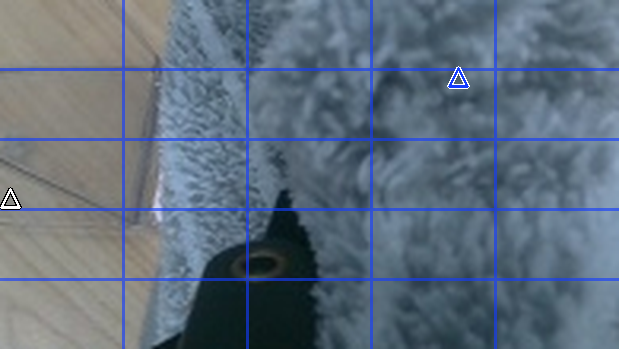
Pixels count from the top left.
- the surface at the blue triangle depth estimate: 6.2 cm
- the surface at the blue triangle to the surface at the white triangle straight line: 16.9 cm
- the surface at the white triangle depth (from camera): 20.2 cm
